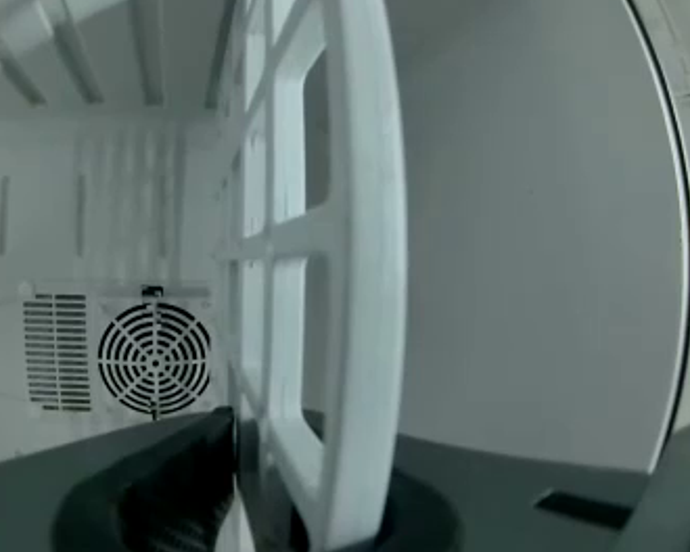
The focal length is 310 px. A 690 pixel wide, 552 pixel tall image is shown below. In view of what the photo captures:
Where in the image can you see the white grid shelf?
(335, 134)

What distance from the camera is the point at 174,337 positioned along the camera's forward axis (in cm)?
19.0

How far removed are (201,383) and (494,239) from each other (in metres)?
0.217

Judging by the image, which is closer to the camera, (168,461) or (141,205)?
(168,461)

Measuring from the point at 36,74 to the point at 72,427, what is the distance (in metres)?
0.240

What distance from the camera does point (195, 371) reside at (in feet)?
0.651

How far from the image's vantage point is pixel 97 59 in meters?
0.106

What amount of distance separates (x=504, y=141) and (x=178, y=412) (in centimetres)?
28.1

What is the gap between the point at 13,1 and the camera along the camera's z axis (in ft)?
0.169

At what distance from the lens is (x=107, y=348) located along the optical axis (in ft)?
0.560

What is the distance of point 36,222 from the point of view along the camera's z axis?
5.60 inches

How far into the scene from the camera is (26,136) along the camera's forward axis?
0.131 metres

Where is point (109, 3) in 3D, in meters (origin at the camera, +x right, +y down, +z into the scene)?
(-0.086, -0.112, 0.077)

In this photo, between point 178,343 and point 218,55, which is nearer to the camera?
point 218,55

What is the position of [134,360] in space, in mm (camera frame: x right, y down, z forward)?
(-138, 61, 179)

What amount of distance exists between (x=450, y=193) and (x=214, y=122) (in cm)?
17.4

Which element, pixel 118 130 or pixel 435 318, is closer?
pixel 118 130

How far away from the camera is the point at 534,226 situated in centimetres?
18.6
